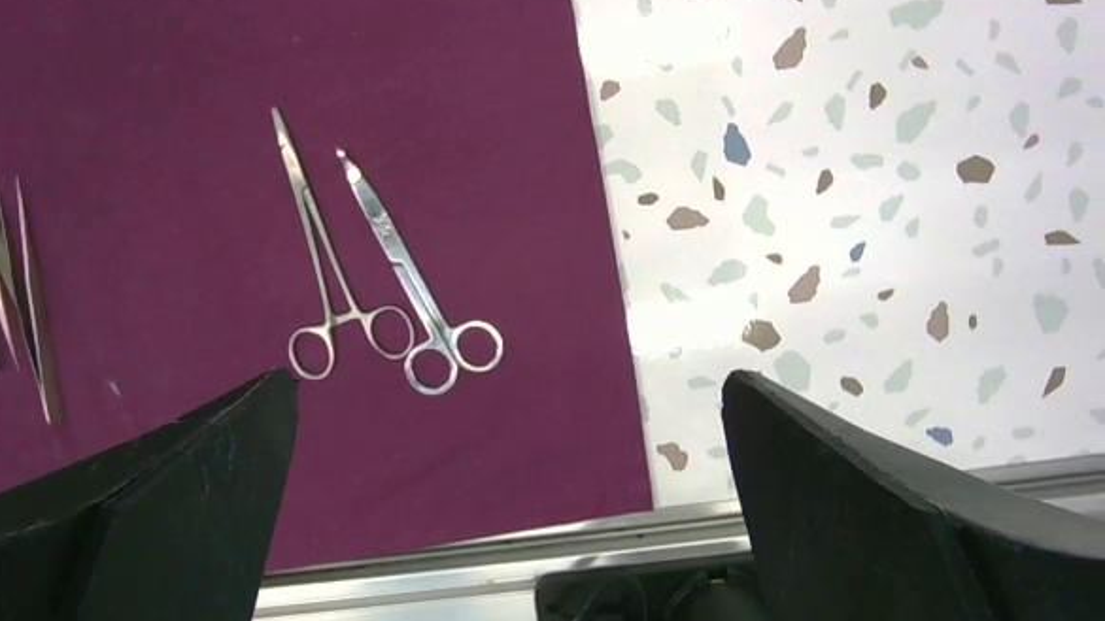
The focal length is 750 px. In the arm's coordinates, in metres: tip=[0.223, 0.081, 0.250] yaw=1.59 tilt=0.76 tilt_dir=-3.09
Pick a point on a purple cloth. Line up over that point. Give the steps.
Purple cloth: pixel (112, 25)
Where the gripper would land: (527, 279)
Error right in the picture ≈ -0.208 m
Error up in the picture ≈ 0.126 m
Picture right, in the arm's axes = (cos(yaw), sin(yaw)) = (cos(1.59), sin(1.59)) = (-0.019, 1.000)
Picture up, in the arm's axes = (-sin(yaw), cos(yaw)) = (-1.000, -0.019)
Move = error right · picture right + error up · picture up = -0.208 · (-0.019, 1.000) + 0.126 · (-1.000, -0.019) = (-0.122, -0.210) m
Goal = tip + move = (0.223, 0.081) + (-0.122, -0.210) = (0.101, -0.129) m
Length of the move = √((-0.122)² + (-0.210)²) = 0.243 m
Already lined up (within 0.02 m)? 0.243 ≥ 0.02, so no
